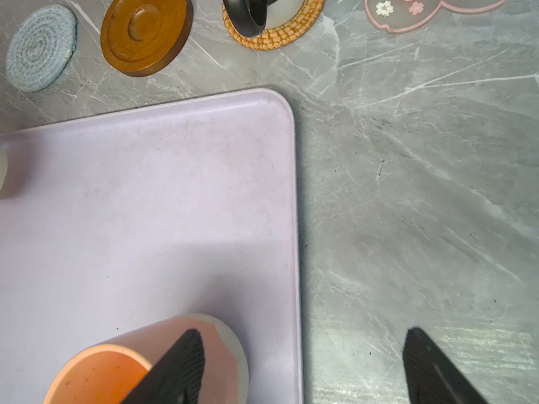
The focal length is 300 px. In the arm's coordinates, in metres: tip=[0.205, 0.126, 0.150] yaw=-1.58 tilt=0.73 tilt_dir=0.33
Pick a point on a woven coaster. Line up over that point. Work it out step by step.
Woven coaster: pixel (275, 38)
Spot straight below the gripper: (352, 284)
Error right in the picture ≈ -0.062 m
Error up in the picture ≈ 0.203 m
Picture right, in the arm's axes = (cos(yaw), sin(yaw)) = (cos(-1.58), sin(-1.58)) = (-0.009, -1.000)
Picture up, in the arm's axes = (-sin(yaw), cos(yaw)) = (1.000, -0.009)
Move = error right · picture right + error up · picture up = -0.062 · (-0.009, -1.000) + 0.203 · (1.000, -0.009) = (0.204, 0.060) m
Goal = tip + move = (0.205, 0.126) + (0.204, 0.060) = (0.409, 0.186) m
Length of the move = √(0.204² + 0.060²) = 0.213 m
Lined up already (within 0.02 m)? 0.213 ≥ 0.02, so no
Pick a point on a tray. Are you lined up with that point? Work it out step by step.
Tray: pixel (139, 224)
Spot straight below the gripper: (352, 284)
Error right in the picture ≈ -0.196 m
Error up in the picture ≈ 0.045 m
Picture right, in the arm's axes = (cos(yaw), sin(yaw)) = (cos(-1.58), sin(-1.58)) = (-0.009, -1.000)
Picture up, in the arm's axes = (-sin(yaw), cos(yaw)) = (1.000, -0.009)
Move = error right · picture right + error up · picture up = -0.196 · (-0.009, -1.000) + 0.045 · (1.000, -0.009) = (0.047, 0.196) m
Goal = tip + move = (0.205, 0.126) + (0.047, 0.196) = (0.252, 0.322) m
Length of the move = √(0.047² + 0.196²) = 0.202 m
Lined up (within 0.02 m)? 0.202 ≥ 0.02, so no
